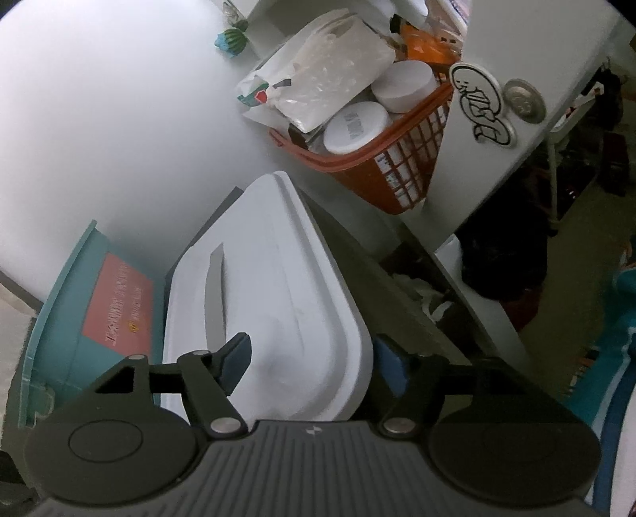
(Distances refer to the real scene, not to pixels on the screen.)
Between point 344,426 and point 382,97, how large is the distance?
0.205 metres

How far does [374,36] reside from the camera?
150 millimetres

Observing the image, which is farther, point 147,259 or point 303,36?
point 147,259

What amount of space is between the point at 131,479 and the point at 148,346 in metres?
0.297

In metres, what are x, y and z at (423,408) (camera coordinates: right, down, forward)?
(0.026, 0.033, 0.062)

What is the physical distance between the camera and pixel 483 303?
36.8cm

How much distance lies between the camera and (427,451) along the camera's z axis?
1.87 inches

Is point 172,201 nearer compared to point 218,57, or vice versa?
point 218,57

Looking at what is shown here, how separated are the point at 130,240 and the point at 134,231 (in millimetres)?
19

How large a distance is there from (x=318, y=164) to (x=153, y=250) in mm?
392

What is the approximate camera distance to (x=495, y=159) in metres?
0.109

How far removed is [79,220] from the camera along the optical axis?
0.385 m

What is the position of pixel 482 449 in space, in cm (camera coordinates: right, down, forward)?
(3.4, 3.6, 4.4)

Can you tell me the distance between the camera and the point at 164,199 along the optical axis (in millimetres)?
432

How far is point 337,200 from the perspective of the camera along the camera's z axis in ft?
1.759

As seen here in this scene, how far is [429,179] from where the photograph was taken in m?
0.228
